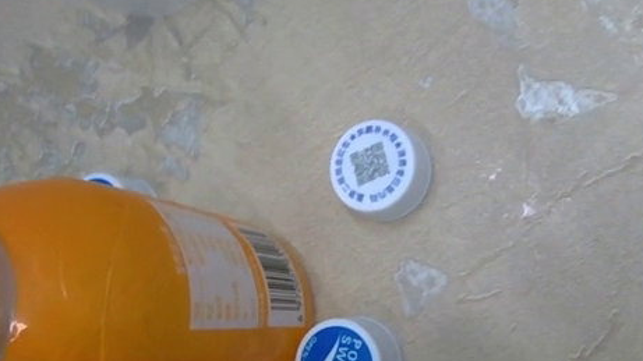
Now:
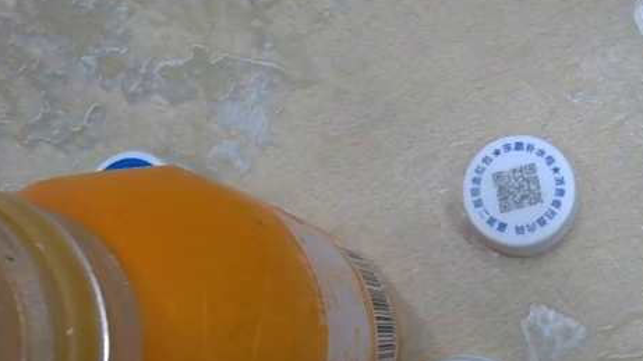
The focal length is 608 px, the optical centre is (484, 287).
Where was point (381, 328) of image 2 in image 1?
[275, 285]
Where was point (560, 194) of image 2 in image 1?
[402, 164]
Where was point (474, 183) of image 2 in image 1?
[337, 164]
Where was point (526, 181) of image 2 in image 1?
[376, 157]
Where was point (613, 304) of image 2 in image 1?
[466, 253]
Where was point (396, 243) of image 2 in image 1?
[296, 222]
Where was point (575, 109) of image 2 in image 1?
[426, 92]
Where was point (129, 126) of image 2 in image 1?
[101, 155]
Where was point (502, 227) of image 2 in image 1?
[360, 198]
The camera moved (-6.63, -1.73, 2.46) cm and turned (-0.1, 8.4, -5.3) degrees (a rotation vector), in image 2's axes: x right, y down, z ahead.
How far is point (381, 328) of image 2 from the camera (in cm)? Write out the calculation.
Match in image 1: (275, 285)
Lens distortion: small
With the camera's turn undone = (275, 285) rotated by (0.1, -8.4, 5.3) degrees = (171, 259)
Disparity in x = 171 - 381 = -210 px
Pixels from centre = 171 - 484 = -313 px
Depth = (focal length * move right - pixels from centre * move ahead) / disparity = (608 * (-6.63) - (-313) * 2.46) / (-210) = (-4031.04 - (-769.98)) / (-210) = -3261.06 / (-210) = 15.5 cm
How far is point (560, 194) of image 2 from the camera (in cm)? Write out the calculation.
Match in image 1: (402, 164)
Lens distortion: small
With the camera's turn undone = (402, 164) rotated by (0.1, -8.4, 5.3) degrees = (321, 148)
Disparity in x = 321 - 560 = -239 px
Pixels from centre = 321 - 484 = -163 px
Depth = (focal length * move right - pixels from centre * move ahead) / disparity = (608 * (-6.63) - (-163) * 2.46) / (-239) = (-4031.04 - (-400.98)) / (-239) = -3630.06 / (-239) = 15.2 cm
